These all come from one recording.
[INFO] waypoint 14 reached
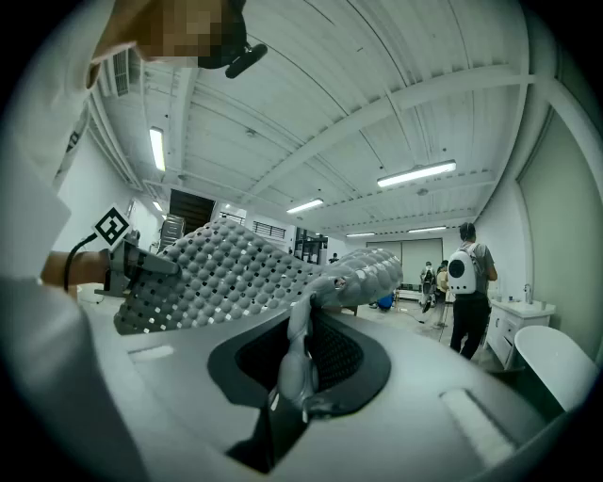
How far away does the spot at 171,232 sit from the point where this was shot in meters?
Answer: 2.84m
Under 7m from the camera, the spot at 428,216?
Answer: yes
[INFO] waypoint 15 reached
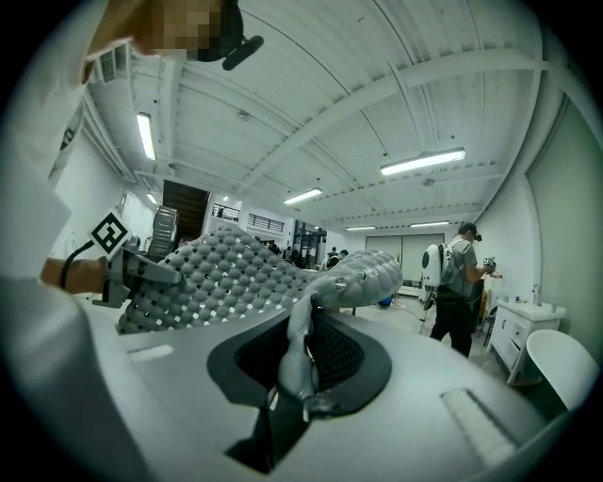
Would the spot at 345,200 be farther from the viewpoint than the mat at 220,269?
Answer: yes
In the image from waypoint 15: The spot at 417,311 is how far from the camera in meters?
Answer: 3.16m
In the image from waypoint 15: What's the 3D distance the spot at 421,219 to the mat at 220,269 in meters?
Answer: 5.19m
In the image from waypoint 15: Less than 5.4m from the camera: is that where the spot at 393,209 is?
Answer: yes
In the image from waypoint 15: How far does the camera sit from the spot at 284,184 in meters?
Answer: 3.18m
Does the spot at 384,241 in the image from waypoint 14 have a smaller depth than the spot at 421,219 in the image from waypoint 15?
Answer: no
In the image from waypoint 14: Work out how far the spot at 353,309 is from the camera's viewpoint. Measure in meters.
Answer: 3.02m
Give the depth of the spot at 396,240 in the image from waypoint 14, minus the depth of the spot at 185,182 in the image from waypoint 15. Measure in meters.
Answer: 2.69m
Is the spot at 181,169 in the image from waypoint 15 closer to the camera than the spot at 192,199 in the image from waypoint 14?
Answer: yes
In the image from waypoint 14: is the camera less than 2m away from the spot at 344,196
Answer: no
